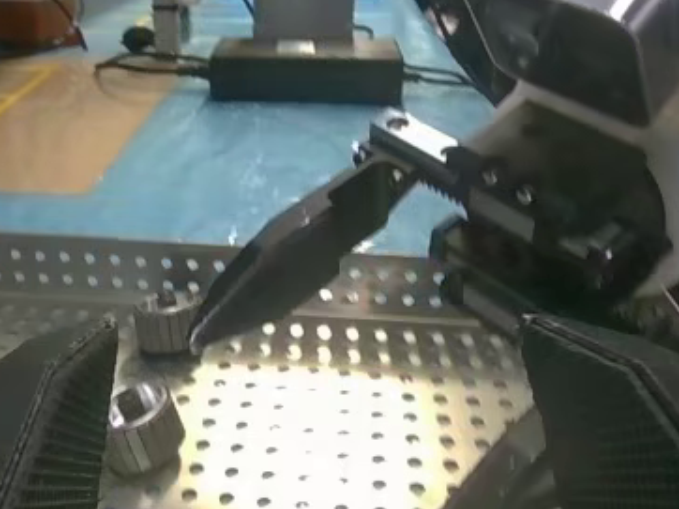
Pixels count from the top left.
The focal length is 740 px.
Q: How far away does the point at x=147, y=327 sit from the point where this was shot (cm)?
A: Its depth is about 36.1 cm.
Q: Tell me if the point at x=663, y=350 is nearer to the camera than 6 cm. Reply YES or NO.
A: NO.
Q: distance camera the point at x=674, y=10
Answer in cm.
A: About 14.7 cm from the camera.
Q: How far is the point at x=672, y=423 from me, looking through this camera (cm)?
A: Estimated at 7.6 cm.
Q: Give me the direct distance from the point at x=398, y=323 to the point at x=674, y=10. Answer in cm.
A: It comes to 26.2 cm.
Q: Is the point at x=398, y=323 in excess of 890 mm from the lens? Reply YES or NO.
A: NO.
